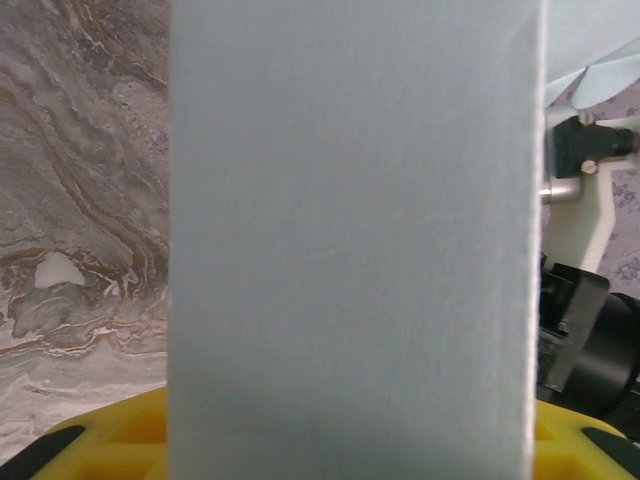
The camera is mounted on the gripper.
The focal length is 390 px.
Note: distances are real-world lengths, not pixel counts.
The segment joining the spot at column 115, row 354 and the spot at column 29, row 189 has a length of 93 millimeters.
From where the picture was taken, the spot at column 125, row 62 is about 249 millimeters away.
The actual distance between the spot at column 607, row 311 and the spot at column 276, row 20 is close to 174 millimeters.
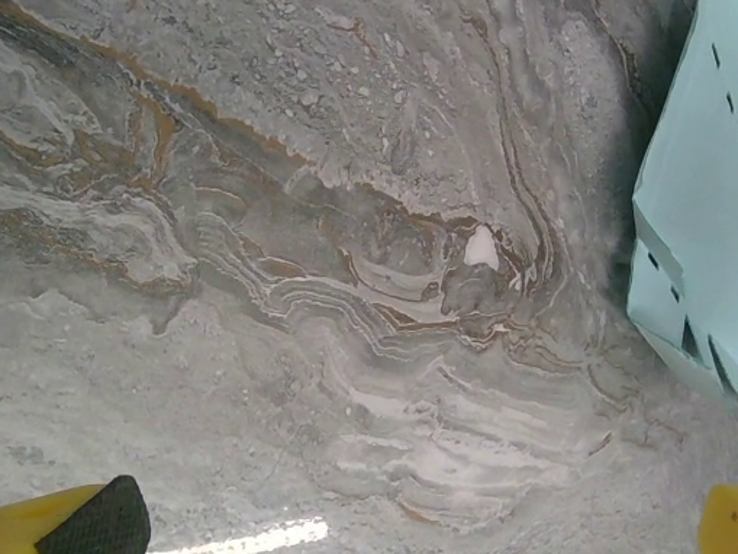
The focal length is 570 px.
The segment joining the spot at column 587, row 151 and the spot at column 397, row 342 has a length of 150 millimeters.
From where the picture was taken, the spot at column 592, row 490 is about 304 millimeters away.
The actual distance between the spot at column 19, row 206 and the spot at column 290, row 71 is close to 87 millimeters.
